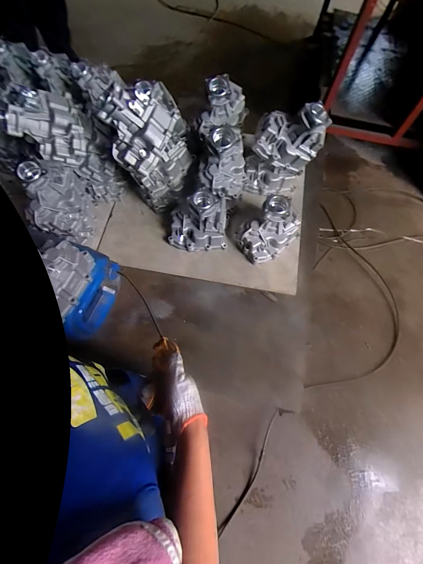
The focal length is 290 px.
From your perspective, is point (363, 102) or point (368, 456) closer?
point (368, 456)

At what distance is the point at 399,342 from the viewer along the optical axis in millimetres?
1468

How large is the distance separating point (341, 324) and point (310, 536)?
3.007 feet

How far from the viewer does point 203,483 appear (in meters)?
0.389

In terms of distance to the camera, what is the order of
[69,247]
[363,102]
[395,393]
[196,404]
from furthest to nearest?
[363,102] > [395,393] > [69,247] > [196,404]

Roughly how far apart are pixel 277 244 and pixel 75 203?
750 millimetres

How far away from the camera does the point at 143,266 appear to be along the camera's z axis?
112.6 cm

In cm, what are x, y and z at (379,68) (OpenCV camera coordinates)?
(118.4, -150.3, 201.5)

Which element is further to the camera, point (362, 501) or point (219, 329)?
point (362, 501)

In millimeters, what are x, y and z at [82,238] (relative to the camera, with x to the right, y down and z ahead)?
(-505, -172, 1121)

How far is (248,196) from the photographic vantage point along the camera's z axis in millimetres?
1274

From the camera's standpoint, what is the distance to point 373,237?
1.681 m

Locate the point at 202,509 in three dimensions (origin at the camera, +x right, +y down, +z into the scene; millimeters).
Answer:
(-11, 293, 369)

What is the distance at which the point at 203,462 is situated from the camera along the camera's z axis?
407 mm

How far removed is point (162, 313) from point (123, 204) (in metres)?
0.521

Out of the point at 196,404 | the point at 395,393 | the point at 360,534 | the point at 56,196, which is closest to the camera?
the point at 196,404

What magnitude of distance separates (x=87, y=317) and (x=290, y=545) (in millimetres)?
1246

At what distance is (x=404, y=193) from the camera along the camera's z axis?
1783mm

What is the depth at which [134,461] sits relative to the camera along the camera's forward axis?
30.2 cm

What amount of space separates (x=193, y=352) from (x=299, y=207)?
30.91 inches

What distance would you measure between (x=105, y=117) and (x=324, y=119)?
28.65 inches

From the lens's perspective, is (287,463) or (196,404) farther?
(287,463)

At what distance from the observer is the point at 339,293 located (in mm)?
1543
